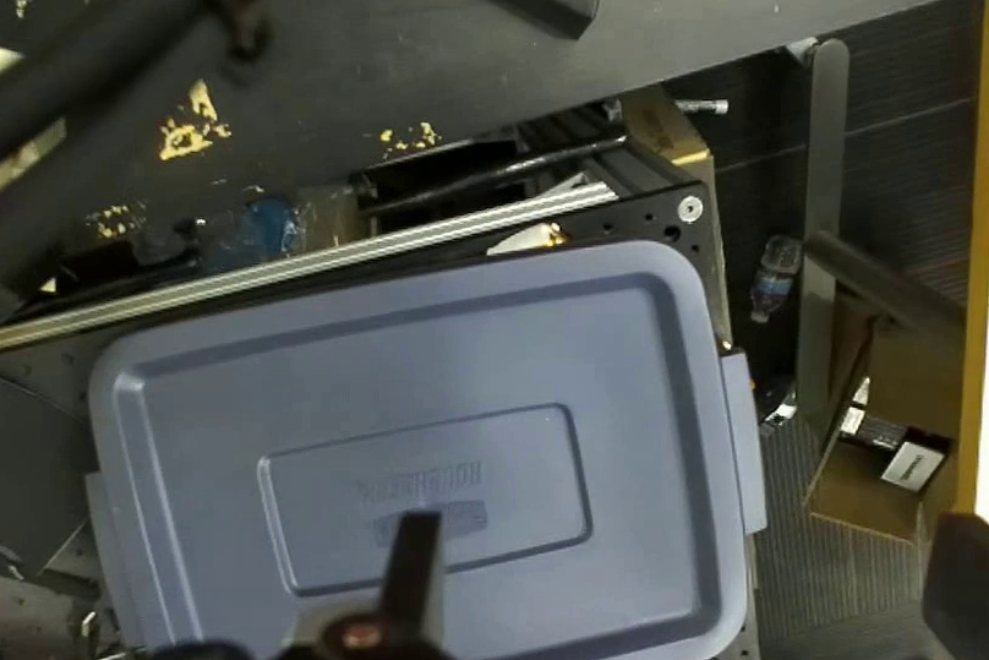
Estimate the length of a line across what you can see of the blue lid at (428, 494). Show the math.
Real size: about 40.3 cm
Edge pixels: (100, 554), (754, 436)
Size in pixels = sqrt((754 - 100)^2 + (554 - 436)^2) = 665 px
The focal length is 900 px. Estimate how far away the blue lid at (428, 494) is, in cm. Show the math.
Depth = focal length * real size / size in pixels = 900 * 40.3 / 665 = 54.5 cm
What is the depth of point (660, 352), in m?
0.519
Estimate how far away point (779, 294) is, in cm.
143.9
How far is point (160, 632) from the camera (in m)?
0.544
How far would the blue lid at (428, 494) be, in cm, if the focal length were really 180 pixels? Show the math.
Depth = focal length * real size / size in pixels = 180 * 40.3 / 665 = 10.9 cm
